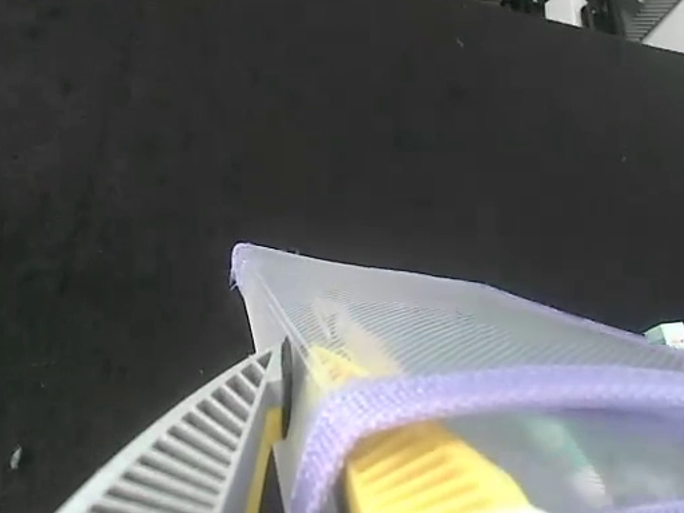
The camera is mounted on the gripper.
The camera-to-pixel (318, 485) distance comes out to 102mm.
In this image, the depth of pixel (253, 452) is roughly 107mm.
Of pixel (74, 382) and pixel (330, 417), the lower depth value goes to pixel (330, 417).
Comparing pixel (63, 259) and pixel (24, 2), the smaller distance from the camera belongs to pixel (63, 259).
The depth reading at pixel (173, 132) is 332mm.
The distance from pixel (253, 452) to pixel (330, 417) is 16mm.
